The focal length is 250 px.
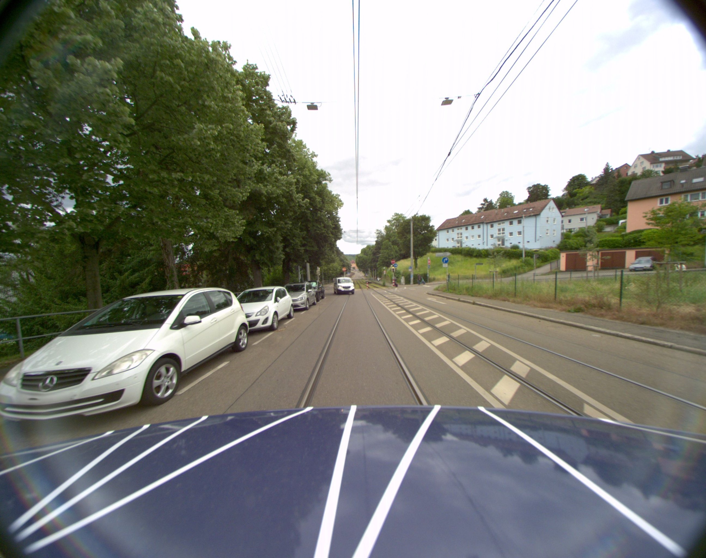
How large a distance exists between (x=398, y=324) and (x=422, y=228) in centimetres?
4952

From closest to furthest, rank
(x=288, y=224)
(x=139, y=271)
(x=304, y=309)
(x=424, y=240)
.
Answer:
(x=304, y=309) < (x=288, y=224) < (x=139, y=271) < (x=424, y=240)

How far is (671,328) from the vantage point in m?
6.44

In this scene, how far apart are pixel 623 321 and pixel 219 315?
444 inches

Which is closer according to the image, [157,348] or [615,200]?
[157,348]

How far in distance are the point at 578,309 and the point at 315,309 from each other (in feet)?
39.6

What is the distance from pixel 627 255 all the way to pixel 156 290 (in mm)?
54857

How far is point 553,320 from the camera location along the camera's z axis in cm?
874

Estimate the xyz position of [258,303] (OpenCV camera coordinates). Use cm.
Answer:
(-383, 85, 986)

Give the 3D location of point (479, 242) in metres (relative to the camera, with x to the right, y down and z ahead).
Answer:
(34.92, -10.98, 69.08)

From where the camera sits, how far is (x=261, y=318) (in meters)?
7.79

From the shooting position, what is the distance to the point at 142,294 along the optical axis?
1890cm

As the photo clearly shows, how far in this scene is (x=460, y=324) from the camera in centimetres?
841

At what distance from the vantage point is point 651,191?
137ft

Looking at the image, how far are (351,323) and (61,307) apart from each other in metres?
20.4

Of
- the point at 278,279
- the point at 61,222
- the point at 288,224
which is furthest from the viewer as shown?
the point at 278,279

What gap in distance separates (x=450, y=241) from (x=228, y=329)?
264 ft

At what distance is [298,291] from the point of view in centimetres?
1628

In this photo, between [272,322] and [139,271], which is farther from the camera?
[139,271]

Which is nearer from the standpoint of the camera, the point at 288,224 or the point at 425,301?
the point at 425,301

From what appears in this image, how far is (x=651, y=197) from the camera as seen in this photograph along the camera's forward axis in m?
41.5

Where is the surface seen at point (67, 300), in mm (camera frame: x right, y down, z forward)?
(-21240, 1366, 18347)

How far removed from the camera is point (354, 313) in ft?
38.0
